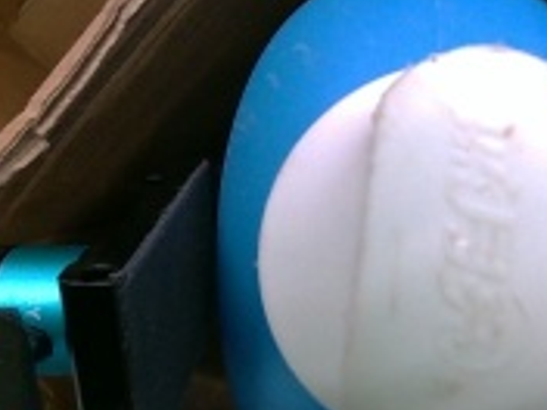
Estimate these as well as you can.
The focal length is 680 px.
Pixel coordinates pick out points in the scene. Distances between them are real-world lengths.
The distance of pixel (48, 321) from pixel (85, 290) is about 0.3 inches.
The camera is separated from pixel (38, 69) by 9.6 inches.
From the viewpoint of this photo, pixel (97, 315) is 3.0 inches away.
Pixel (85, 290) has a depth from the camera of 3.0 inches.
In this image, the depth of pixel (13, 79) is roughly 8.4 inches.
Measured from the camera, pixel (41, 38) is 10.0 inches away.
The depth at pixel (48, 321) is 3.2 inches.
